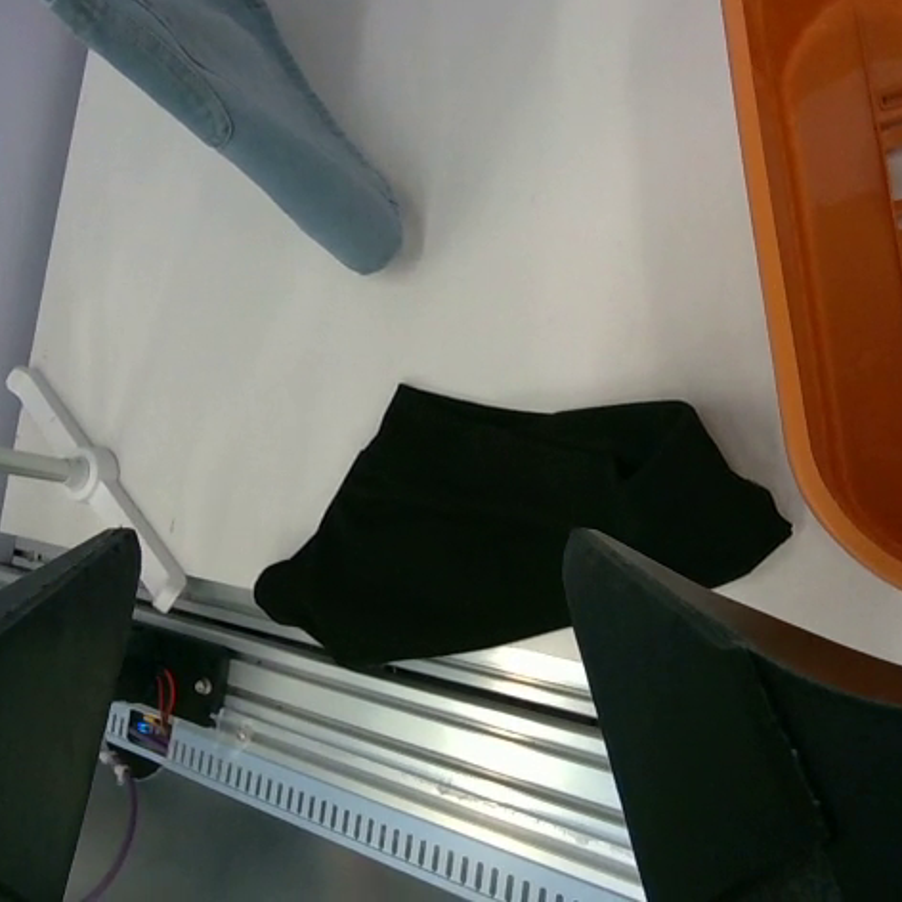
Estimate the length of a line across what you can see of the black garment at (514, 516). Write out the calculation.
Actual size ≈ 16.0 cm
Opposite edges: (496, 409), (534, 633)
Size in the image = √((534 - 496)² + (633 - 409)²) = 227 px
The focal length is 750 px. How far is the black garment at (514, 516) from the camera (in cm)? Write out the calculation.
Depth = focal length · actual size / size in the image = 750 · 16.0 / 227 = 52.9 cm
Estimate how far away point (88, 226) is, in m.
0.86
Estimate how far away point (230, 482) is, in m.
0.68
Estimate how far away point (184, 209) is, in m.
0.77
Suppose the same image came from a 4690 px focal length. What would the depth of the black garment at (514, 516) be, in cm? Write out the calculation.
Depth = focal length · actual size / size in the image = 4690 · 16.0 / 227 = 330.6 cm
